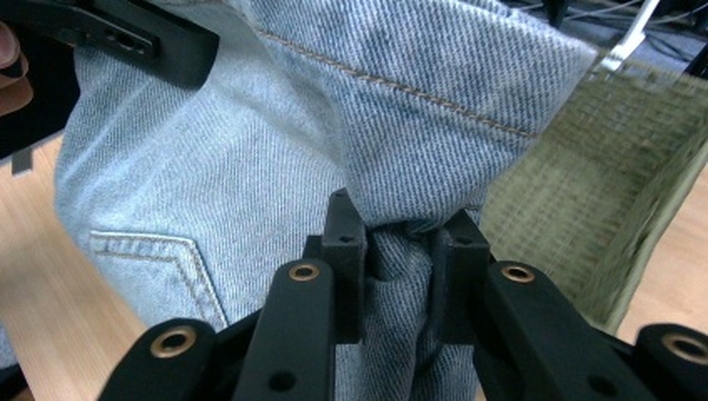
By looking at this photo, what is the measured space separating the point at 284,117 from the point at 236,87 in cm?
2.7

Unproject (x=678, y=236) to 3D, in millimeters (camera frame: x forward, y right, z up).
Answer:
(343, 310, -35)

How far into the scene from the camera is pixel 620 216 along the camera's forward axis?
35.4 cm

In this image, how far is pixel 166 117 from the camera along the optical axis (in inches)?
5.49

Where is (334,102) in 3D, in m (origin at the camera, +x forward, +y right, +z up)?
(0.073, -0.004, 0.020)

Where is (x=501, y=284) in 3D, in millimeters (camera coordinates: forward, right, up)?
(67, 28, -16)

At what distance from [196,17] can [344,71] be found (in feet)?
0.249

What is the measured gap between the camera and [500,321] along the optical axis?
0.207 feet

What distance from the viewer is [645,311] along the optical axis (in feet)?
0.994

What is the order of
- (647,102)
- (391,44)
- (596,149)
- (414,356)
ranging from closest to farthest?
(391,44) < (414,356) < (647,102) < (596,149)

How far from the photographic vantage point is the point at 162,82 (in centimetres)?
13.3

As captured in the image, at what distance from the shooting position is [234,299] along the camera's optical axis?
11.1 centimetres

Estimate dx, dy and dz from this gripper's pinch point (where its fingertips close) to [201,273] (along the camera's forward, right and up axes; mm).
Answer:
(0, -56, -16)

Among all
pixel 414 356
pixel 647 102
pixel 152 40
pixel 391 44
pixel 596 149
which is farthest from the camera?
pixel 596 149

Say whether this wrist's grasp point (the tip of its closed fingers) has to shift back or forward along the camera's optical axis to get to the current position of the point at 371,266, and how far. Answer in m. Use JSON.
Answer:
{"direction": "back", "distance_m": 0.022}

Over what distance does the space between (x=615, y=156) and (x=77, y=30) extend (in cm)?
44.7

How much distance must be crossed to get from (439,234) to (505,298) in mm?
22

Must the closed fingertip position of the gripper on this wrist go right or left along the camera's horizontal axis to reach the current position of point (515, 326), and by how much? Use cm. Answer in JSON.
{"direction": "right", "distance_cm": 1.7}

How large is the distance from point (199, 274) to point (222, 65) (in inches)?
2.79

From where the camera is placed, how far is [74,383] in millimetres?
297

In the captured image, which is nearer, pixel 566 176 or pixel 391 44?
pixel 391 44

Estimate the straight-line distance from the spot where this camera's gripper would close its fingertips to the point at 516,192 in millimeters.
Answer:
314

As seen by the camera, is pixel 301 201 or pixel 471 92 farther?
pixel 301 201

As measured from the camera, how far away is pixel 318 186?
10.7 cm

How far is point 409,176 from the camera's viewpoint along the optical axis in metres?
0.077

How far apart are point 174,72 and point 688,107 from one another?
0.395 meters

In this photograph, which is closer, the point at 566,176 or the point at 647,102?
the point at 647,102
